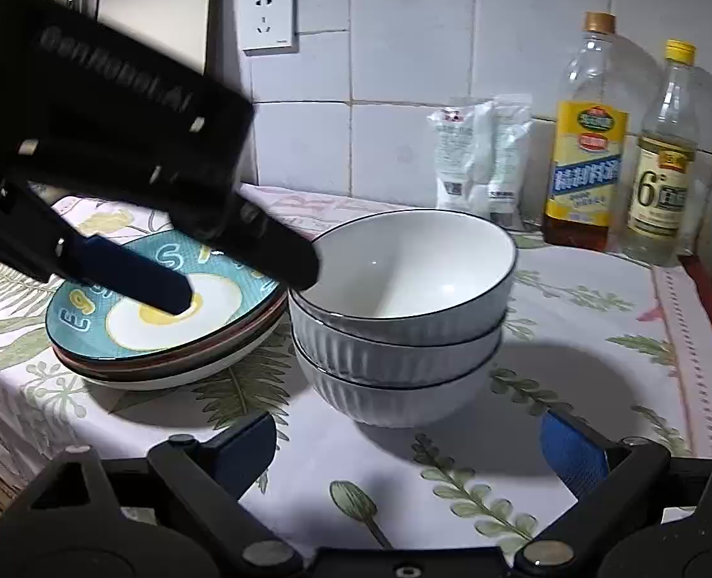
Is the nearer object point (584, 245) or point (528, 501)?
point (528, 501)

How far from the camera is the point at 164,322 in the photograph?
336mm

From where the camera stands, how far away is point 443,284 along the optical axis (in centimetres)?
28.8

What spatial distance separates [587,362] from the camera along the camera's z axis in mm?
313

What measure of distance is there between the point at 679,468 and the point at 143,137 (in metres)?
0.128

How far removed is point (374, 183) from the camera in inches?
24.10

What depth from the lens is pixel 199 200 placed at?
108 millimetres

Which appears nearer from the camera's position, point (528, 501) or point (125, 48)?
point (125, 48)

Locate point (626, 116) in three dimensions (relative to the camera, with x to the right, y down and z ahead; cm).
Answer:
(26.8, -17.9, 40.1)

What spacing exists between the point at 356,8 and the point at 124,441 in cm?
52.0

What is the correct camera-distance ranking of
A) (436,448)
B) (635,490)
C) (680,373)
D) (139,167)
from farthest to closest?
1. (680,373)
2. (436,448)
3. (139,167)
4. (635,490)

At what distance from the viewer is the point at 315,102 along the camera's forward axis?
1.938ft

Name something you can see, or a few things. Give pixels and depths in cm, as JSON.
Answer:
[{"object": "yellow cap", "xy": [681, 53], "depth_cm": 35.0}, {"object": "yellow label", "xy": [586, 136], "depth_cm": 42.1}, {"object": "wall socket", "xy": [268, 16], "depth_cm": 54.8}, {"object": "table", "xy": [573, 366], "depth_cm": 31.2}]

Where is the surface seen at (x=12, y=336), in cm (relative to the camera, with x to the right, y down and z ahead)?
(-33.3, 4.1, 36.8)

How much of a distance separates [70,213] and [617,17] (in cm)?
78.1

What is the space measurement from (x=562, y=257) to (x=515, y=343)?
0.170 metres

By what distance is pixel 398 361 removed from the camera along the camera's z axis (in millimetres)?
207

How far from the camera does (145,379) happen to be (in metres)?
0.264
